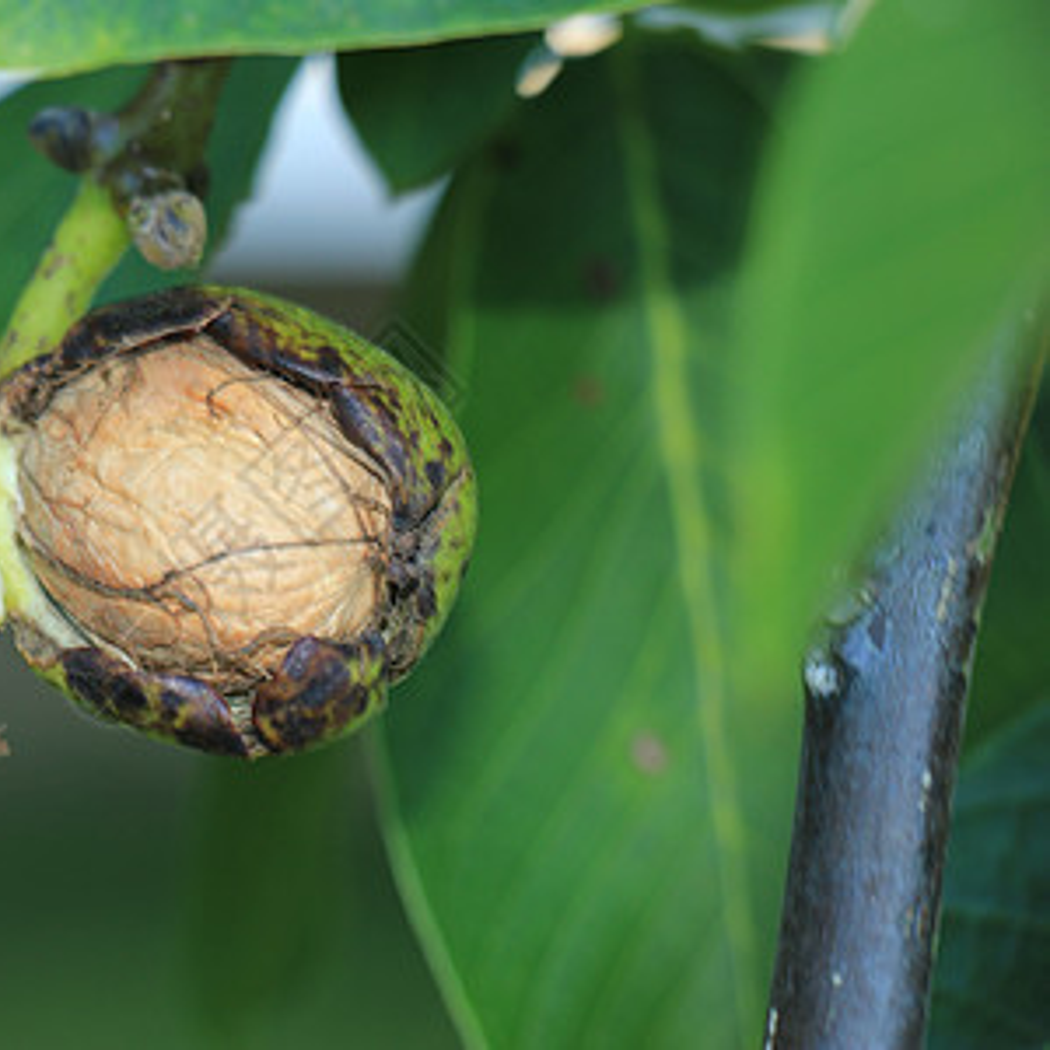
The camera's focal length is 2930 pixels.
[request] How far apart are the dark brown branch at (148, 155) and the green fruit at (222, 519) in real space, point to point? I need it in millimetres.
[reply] 43
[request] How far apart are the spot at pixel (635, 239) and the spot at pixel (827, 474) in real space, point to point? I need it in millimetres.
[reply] 198
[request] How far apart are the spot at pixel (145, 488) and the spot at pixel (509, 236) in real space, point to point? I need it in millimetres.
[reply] 112
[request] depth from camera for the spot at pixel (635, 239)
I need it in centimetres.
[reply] 37.3
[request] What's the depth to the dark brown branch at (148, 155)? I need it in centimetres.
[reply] 29.5
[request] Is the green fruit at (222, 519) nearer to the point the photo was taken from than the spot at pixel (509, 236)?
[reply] Yes
